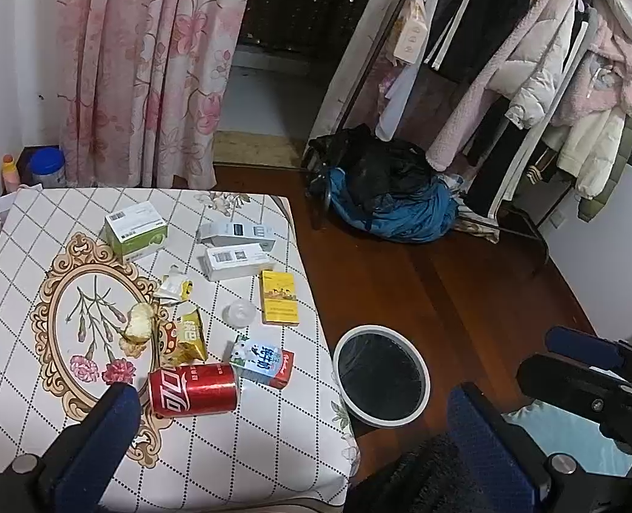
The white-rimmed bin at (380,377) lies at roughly 35.9 in from the camera.
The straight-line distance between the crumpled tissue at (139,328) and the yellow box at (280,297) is 9.2 in.
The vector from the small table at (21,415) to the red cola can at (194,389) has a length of 9.8 in.
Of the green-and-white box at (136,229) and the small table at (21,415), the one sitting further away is the green-and-white box.
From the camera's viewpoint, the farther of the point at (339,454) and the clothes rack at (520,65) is the clothes rack at (520,65).
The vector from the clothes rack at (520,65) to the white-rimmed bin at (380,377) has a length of 42.1 in.
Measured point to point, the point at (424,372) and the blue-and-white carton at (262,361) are 19.0 in apart.
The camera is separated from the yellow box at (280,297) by 23.8 in.
